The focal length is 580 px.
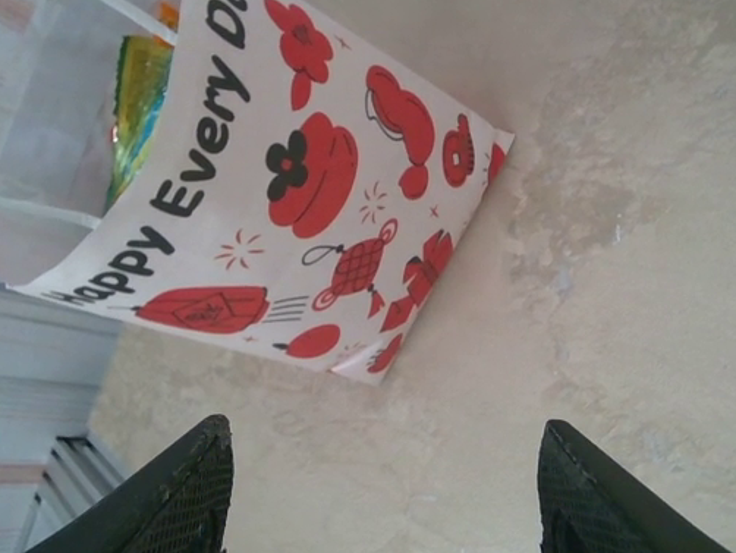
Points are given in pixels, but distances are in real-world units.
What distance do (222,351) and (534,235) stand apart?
1.105 ft

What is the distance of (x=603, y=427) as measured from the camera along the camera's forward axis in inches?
12.67

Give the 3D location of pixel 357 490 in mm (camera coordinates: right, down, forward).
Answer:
(-8, 155, 425)

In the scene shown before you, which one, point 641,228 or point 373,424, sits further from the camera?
point 373,424

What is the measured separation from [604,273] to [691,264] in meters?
0.047

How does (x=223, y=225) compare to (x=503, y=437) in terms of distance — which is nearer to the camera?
(x=223, y=225)

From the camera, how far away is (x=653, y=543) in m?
0.062

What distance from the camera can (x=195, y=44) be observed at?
0.204 m

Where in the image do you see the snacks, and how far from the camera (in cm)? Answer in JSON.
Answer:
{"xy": [138, 87], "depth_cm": 30.9}

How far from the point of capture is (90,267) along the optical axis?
0.220 meters

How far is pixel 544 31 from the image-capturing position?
0.410 m

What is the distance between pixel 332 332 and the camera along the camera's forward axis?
1.120 ft

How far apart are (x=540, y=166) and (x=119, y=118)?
264 millimetres

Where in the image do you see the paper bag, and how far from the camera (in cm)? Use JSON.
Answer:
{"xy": [299, 175], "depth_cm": 25.4}

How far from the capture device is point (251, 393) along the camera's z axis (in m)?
0.529

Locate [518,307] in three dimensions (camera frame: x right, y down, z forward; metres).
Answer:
(0.098, 0.020, 0.373)

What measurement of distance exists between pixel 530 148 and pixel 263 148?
0.228 m

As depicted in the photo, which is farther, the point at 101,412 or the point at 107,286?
the point at 101,412

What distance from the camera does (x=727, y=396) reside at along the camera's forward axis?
0.937ft
